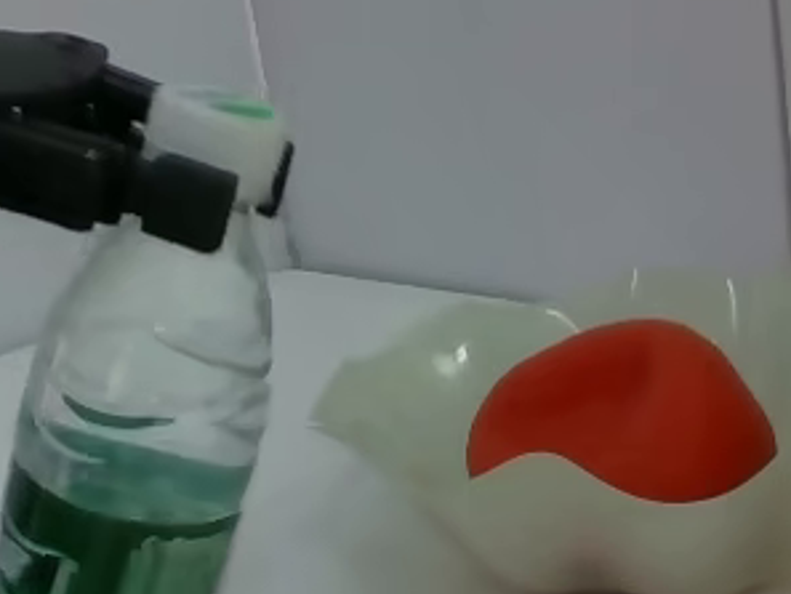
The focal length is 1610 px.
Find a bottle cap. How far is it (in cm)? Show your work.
Pixel: (222, 129)
Opposite edges: (146, 122), (279, 160)
Apparent size = sqrt((279 - 146)^2 + (160 - 122)^2) = 138 px
Real size ≈ 3.2 cm
Depth = focal length * real size / apparent size = 1610 * 3.2 / 138 = 37.3 cm
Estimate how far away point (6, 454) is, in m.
0.738
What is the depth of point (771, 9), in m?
0.636
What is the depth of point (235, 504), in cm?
39.3
